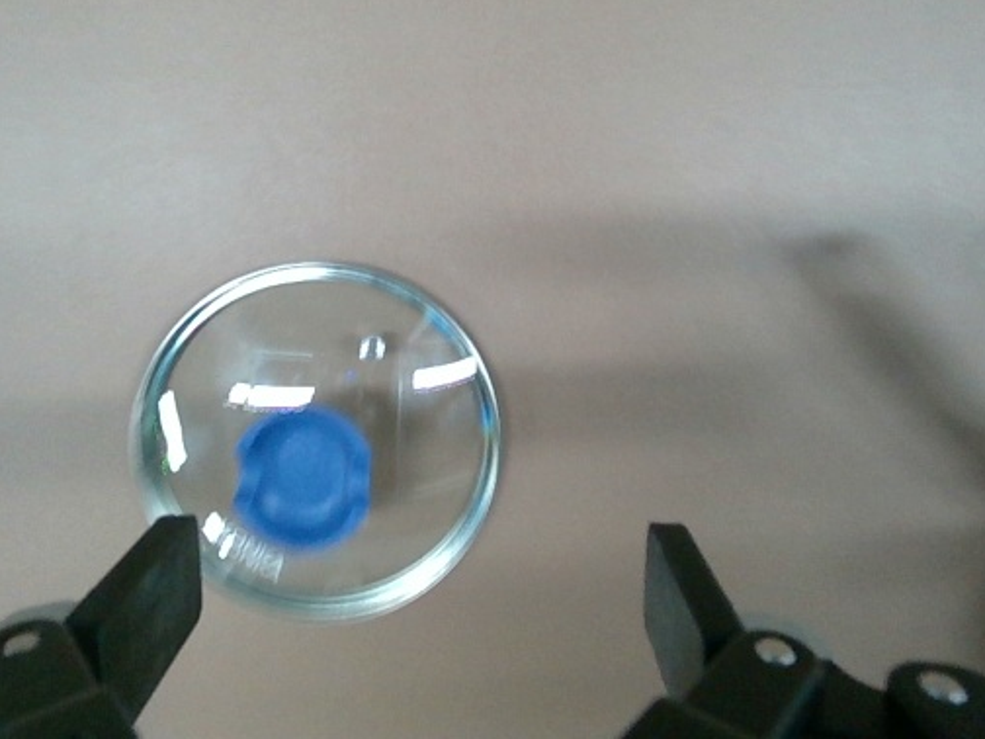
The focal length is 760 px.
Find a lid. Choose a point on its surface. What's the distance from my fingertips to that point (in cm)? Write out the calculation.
Where the fingertips would meet: at (423, 564), depth ≈ 16.4 cm
Lid: at (317, 436), depth ≈ 31.0 cm
Forward = object depth - fingertip depth = 31.0 - 16.4 = 14.6 cm
Right of the fingertips ≈ -5.3 cm
Down from the fingertips ≈ 0.3 cm
Distance = sqrt(forward^2 + right^2 + down^2) = sqrt(14.6^2 + (-5.3)^2 + 0.3^2) = 15.5 cm
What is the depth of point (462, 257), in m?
0.361
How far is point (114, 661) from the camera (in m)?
0.115
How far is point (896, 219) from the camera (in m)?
0.372
